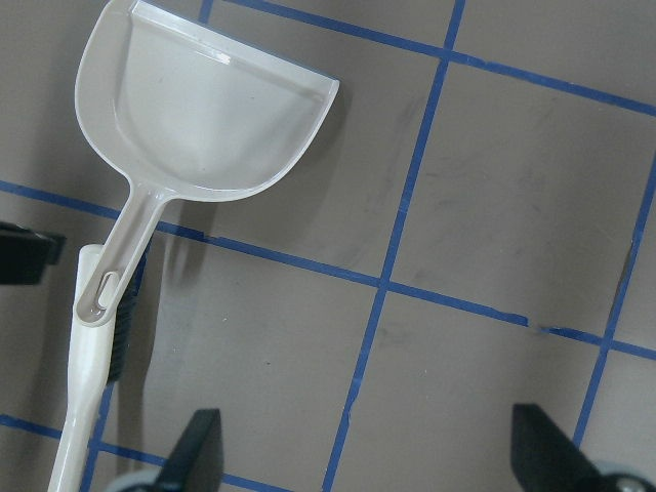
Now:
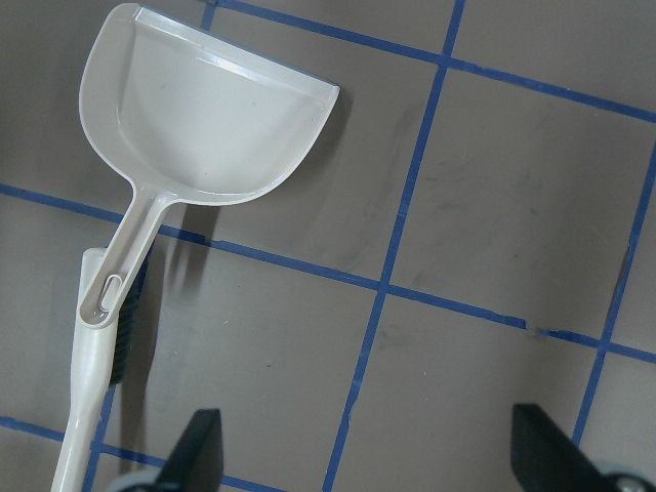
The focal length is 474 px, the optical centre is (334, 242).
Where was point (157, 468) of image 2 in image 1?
[157, 467]
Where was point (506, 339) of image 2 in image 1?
[508, 337]
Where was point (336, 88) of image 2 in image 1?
[336, 82]
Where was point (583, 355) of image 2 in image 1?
[586, 352]
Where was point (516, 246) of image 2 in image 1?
[518, 243]
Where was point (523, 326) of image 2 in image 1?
[524, 323]
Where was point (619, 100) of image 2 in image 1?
[623, 95]
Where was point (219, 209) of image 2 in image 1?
[217, 205]
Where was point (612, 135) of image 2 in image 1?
[616, 130]
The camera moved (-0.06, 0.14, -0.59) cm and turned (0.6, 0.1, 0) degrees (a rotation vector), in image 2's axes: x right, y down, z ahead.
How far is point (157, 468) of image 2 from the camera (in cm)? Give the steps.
Match in image 1: (157, 467)
Lens distortion: small
Without the rotation = (157, 467) rotated by (-0.6, -0.1, 0) degrees = (155, 473)
Parallax in y = 473 - 468 = 5 px, too small to triangulate
Depth ≈ 49.5 cm
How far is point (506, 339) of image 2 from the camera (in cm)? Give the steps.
Match in image 1: (508, 337)
Lens distortion: small
Without the rotation = (508, 337) rotated by (-0.6, -0.1, 0) degrees = (507, 342)
Parallax in y = 342 - 339 = 3 px, too small to triangulate
Depth ≈ 49.1 cm
